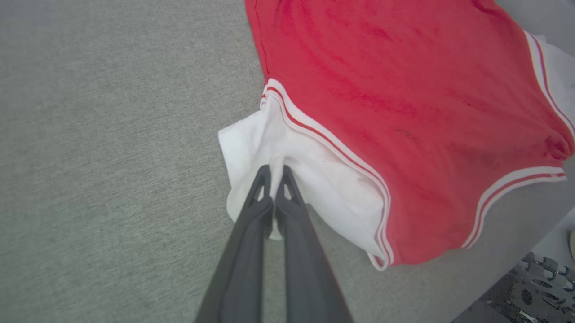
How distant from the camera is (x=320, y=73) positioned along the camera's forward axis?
0.658 ft

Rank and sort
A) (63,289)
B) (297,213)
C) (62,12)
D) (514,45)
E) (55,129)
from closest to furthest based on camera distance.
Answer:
(297,213), (63,289), (55,129), (62,12), (514,45)

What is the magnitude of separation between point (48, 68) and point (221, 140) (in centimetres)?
15.7

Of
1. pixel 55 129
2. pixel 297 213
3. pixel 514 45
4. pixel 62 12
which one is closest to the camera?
pixel 297 213

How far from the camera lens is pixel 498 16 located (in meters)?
0.265

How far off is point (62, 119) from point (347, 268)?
0.230m

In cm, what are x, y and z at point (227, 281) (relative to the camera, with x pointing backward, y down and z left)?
(-5.5, 3.2, 1.5)

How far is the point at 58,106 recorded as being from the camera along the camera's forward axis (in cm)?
15.5

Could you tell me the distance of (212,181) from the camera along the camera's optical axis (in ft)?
0.497

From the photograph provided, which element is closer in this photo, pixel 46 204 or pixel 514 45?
pixel 46 204

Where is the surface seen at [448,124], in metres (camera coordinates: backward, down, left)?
(-0.198, -0.028, -0.147)

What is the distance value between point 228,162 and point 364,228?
10.6cm

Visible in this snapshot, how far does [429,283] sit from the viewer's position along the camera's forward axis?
16.3 centimetres

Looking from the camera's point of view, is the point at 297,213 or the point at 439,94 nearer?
the point at 297,213

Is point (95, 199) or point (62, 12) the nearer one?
point (95, 199)

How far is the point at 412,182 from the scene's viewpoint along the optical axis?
0.572 ft

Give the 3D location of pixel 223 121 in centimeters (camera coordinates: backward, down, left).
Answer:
(-16.6, -2.6, 4.8)

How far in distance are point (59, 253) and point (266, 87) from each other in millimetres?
176

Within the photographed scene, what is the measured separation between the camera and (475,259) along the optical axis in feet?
0.579

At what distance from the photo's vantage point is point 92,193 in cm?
13.8

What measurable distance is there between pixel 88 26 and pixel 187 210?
0.194m

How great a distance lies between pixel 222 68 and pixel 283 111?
0.063 m

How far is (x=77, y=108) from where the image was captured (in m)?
0.156
